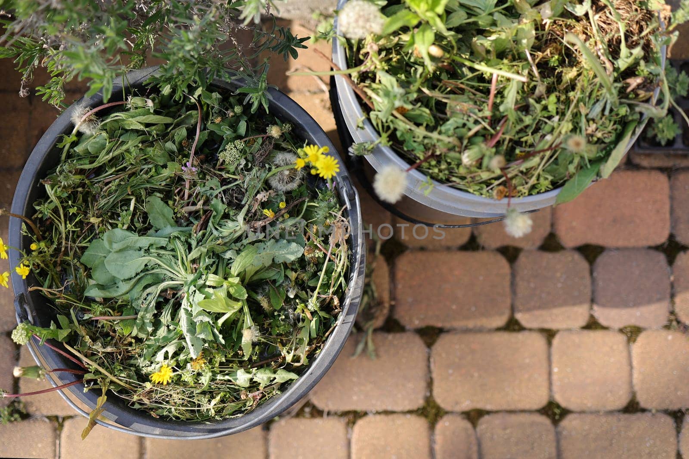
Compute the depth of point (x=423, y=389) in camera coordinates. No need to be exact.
Approximately 95 centimeters.
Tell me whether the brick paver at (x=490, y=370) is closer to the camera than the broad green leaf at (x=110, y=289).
Nope.
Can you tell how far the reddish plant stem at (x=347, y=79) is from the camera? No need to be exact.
Approximately 63 centimeters.
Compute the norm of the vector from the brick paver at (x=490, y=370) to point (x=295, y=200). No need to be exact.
Approximately 42 centimeters.
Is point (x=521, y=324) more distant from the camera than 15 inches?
Yep.
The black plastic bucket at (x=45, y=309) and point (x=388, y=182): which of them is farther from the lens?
The black plastic bucket at (x=45, y=309).
